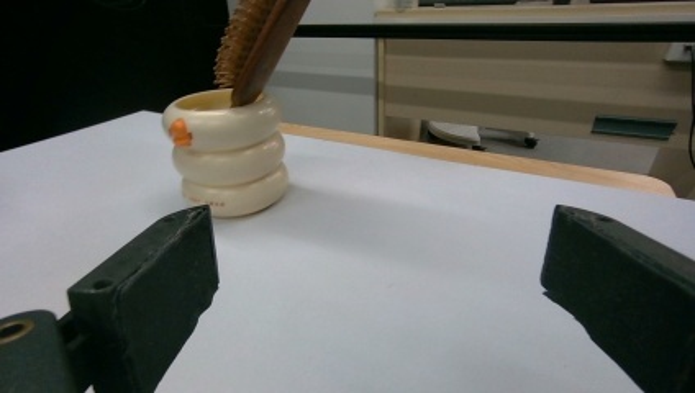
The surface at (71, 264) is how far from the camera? about 10.9 in
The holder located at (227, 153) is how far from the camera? about 11.6 in
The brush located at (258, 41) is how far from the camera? about 10.3 in
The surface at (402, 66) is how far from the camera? about 56.0 in
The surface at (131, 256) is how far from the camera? about 2.7 in
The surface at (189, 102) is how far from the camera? about 12.9 in
